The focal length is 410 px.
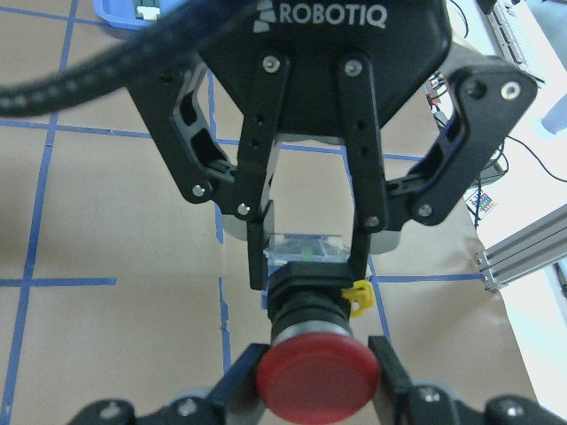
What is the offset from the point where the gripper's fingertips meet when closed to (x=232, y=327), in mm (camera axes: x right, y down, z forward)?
(-85, 95, 381)

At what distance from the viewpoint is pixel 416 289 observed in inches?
25.76

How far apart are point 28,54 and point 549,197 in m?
1.07

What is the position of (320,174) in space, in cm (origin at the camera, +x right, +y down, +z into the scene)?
(5.5, -6.0, 71.0)

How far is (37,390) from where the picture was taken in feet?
1.46

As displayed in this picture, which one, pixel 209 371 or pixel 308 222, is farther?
pixel 308 222

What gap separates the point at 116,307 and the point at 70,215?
14.4 cm

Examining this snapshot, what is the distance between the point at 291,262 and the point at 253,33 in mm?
87

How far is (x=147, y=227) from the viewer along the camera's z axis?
0.57 m

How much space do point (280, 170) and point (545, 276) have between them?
22.12 inches

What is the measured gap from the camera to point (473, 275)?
702 mm

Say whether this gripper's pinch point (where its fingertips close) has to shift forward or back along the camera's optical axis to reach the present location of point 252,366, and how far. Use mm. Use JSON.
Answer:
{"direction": "back", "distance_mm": 27}

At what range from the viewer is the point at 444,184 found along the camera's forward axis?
0.477 feet

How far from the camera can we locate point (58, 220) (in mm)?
542

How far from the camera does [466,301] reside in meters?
0.67

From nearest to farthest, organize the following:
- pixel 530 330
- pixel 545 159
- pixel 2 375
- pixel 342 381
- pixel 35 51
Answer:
pixel 342 381 < pixel 2 375 < pixel 35 51 < pixel 530 330 < pixel 545 159

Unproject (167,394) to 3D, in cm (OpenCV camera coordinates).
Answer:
(-14.2, 21.8, 48.1)

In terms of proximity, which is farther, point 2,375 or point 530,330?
point 530,330

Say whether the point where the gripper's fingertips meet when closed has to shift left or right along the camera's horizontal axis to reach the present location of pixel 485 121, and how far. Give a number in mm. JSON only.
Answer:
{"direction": "right", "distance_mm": 53}

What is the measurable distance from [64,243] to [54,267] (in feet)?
0.11

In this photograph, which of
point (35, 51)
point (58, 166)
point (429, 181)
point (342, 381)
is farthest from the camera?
point (35, 51)

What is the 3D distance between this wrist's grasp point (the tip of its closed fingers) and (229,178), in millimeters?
81

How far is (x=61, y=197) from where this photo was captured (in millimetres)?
557

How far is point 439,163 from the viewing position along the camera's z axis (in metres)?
0.16

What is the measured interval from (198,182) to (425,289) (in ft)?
1.89

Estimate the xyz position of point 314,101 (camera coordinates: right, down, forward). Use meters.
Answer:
(0.009, -0.037, 0.138)

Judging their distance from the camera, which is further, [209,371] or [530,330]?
[530,330]
